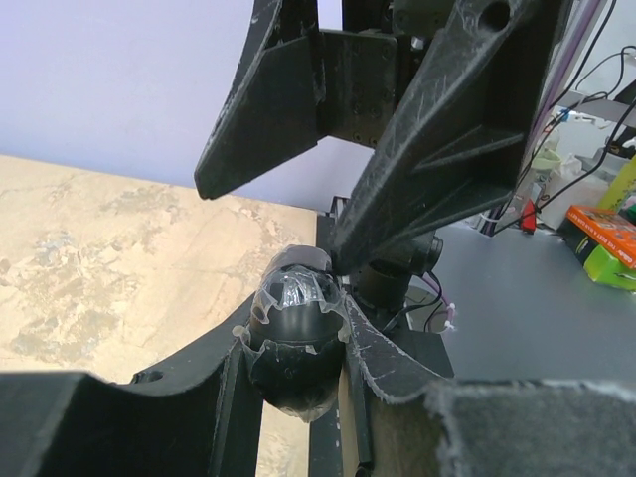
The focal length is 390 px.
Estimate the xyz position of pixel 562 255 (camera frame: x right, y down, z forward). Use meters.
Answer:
(0.461, 0.028, 0.742)

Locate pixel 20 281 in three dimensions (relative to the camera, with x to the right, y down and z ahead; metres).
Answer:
(-0.344, 0.045, 0.433)

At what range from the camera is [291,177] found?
2.420 ft

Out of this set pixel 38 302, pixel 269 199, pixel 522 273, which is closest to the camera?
pixel 38 302

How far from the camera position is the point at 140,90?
0.65 meters

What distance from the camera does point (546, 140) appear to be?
0.71 metres

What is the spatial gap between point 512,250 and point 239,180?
26.74 inches

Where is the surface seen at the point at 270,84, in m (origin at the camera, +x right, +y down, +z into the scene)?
(-0.022, -0.064, 0.157)

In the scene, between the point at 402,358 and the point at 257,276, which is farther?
the point at 257,276

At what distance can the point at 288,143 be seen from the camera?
17.7cm

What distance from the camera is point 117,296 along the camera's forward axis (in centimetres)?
44.4

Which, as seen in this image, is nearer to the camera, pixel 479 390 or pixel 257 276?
pixel 479 390

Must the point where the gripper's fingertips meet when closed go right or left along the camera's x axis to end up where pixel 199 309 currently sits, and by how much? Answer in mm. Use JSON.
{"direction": "left", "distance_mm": 138}

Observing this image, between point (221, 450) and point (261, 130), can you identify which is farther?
point (261, 130)

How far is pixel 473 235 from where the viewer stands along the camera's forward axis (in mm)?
740

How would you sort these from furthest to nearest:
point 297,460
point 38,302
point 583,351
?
point 583,351 > point 38,302 > point 297,460

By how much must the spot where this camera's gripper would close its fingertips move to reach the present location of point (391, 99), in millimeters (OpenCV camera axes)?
(37, -85, 17)

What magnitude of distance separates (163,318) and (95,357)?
3.02 inches

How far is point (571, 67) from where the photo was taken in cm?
59.4

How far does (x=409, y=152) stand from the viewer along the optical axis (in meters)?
0.11

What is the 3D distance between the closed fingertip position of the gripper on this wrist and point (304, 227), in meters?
0.52

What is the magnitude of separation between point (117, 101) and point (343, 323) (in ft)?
2.33

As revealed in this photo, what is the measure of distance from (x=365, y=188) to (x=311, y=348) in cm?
4.8

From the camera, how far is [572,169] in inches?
31.29

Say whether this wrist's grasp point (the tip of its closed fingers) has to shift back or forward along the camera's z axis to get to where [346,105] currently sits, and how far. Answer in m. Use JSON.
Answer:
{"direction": "forward", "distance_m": 0.034}

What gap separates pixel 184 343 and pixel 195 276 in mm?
111

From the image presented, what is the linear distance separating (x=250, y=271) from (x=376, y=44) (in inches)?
16.24
